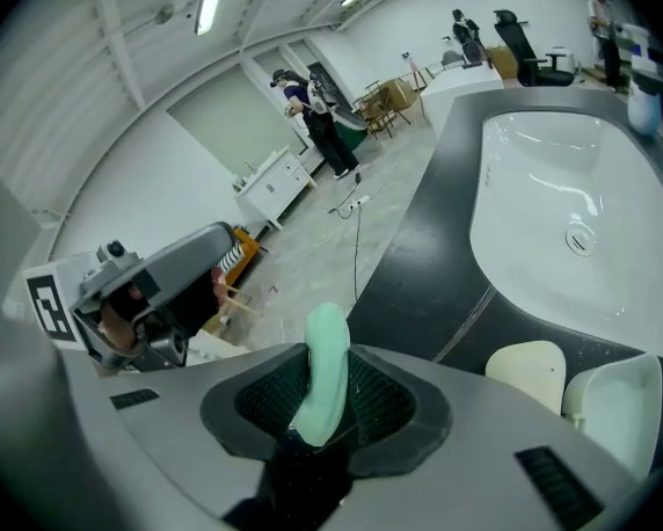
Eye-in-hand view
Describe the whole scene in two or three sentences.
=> A gripper with dark textured fingers holds a pale green, elongated object beside a black counter with a white basin set into it. Behind it is a bright room with white walls, a pale floor, a white cabinet and a black office chair. A person in dark clothes wearing a cap stands in the background.
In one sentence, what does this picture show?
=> It shows a wide-angle view from a gripper holding a pale green object next to a washbasin in a large white room with people in the background.
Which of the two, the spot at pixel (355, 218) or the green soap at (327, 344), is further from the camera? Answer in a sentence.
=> The more distant is the spot at pixel (355, 218).
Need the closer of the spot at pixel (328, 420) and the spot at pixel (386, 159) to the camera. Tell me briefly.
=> Looks like the spot at pixel (328, 420).
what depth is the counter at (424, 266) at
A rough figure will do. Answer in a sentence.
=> It's about 6 inches away.
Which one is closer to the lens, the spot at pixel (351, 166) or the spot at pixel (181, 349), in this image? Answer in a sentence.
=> The nearer one is the spot at pixel (181, 349).
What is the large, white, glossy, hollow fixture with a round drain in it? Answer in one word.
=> Sink
